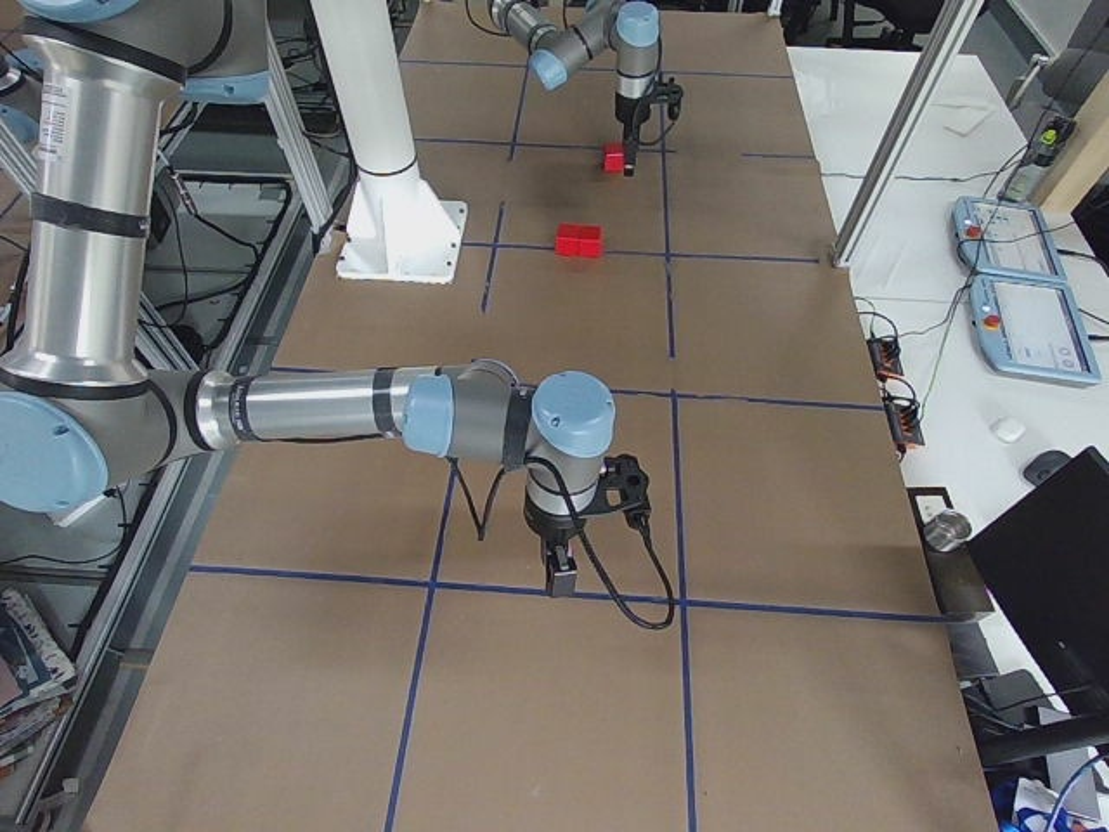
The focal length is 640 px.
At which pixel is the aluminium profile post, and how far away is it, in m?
(957, 26), 1.015 m
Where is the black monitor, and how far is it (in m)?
(1047, 557), 0.855 m
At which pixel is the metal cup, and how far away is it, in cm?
(945, 531), 108.7 cm
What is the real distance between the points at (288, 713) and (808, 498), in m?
0.89
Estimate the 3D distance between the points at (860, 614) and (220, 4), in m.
1.13
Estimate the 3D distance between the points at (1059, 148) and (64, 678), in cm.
279.9
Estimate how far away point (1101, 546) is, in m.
0.77
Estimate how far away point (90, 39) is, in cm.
50.8
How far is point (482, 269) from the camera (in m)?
1.44
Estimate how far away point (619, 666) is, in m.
0.95
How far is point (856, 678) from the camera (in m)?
0.94
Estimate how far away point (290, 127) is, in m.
1.24
